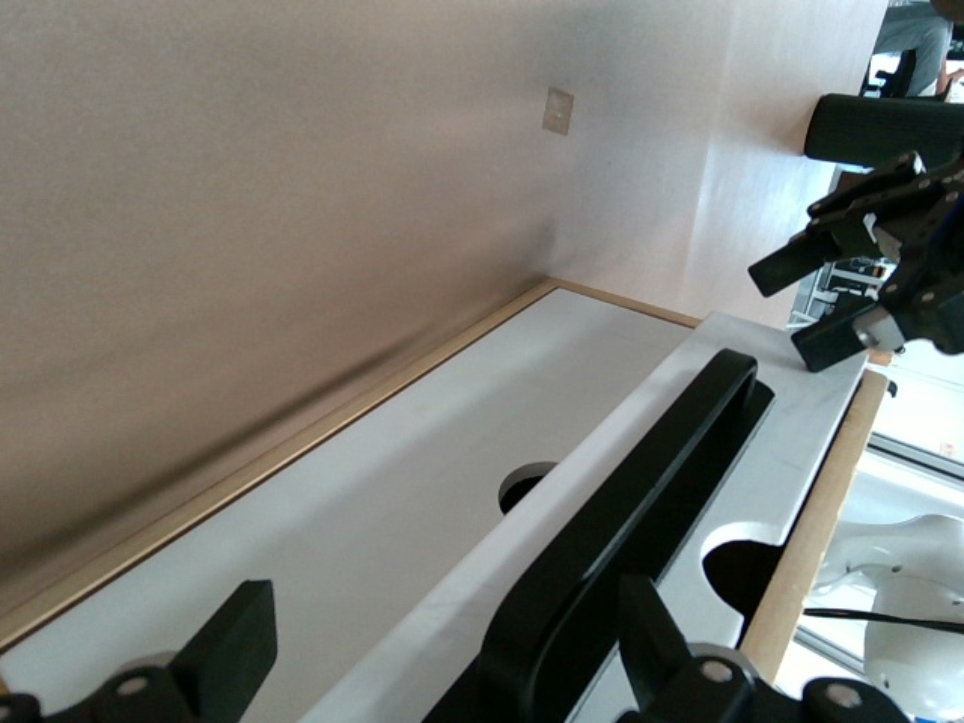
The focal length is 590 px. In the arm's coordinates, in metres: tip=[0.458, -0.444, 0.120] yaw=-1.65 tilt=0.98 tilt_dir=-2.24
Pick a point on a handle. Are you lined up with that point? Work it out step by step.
Handle: pixel (633, 499)
Where the gripper would land if it went straight down: (450, 588)
Offset right in the image: about 0.060 m
Offset up in the image: about 0.002 m
Image right, in the arm's axes = (cos(yaw), sin(yaw)) = (cos(-1.65), sin(-1.65)) = (-0.079, -0.997)
Image up, in the arm's axes = (-sin(yaw), cos(yaw)) = (0.997, -0.079)
Move = offset right * image right + offset up * image up = 0.060 * (-0.079, -0.997) + 0.002 * (0.997, -0.079) = (-0.003, -0.060) m
Target = tip + move = (0.458, -0.444) + (-0.003, -0.060) = (0.455, -0.504) m
Length of the move = sqrt((-0.003)^2 + (-0.060)^2) = 0.060 m
Lined up (within 0.02 m)? 0.060 >= 0.02, so no
